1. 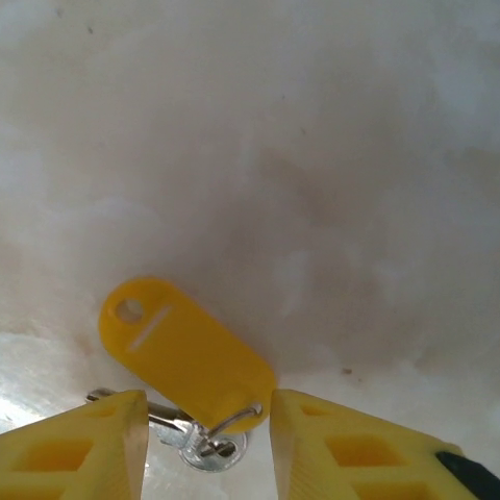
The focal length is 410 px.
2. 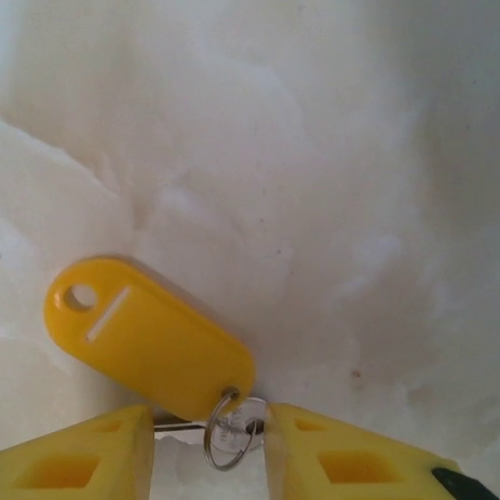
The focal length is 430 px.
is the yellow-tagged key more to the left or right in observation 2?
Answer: left
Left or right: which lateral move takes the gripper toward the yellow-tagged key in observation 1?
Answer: left
